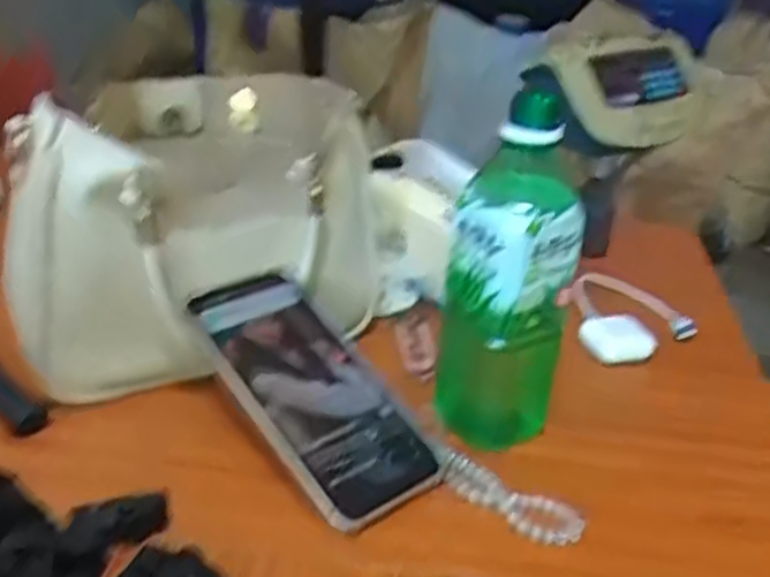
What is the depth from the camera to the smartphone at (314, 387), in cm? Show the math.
Edges: (229, 284), (394, 507)
Actual span parallel to the image plane ≈ 15.9 cm
Span in pixels = √((394 - 229)² + (507 - 284)²) = 277 px
Focal length ≈ 850 px
Depth = focal length · actual span / span in pixels = 850 · 15.9 / 277 = 48.8 cm
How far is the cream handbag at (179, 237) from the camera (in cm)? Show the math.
Edges: (3, 244), (375, 242)
Actual span parallel to the image plane ≈ 23.8 cm
Span in pixels = √((375 - 3)² + (244 - 242)²) = 372 px
Depth = focal length · actual span / span in pixels = 850 · 23.8 / 372 = 54.4 cm
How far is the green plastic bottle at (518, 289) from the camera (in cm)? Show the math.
Edges: (541, 87), (485, 449)
Actual span parallel to the image plane ≈ 20.5 cm
Span in pixels = √((541 - 485)² + (449 - 87)²) = 366 px
Depth = focal length · actual span / span in pixels = 850 · 20.5 / 366 = 47.6 cm
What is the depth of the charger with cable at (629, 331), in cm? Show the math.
Edges: (582, 274), (686, 339)
Actual span parallel to the image plane ≈ 9.4 cm
Span in pixels = √((686 - 582)² + (339 - 274)²) = 123 px
Depth = focal length · actual span / span in pixels = 850 · 9.4 / 123 = 65.0 cm
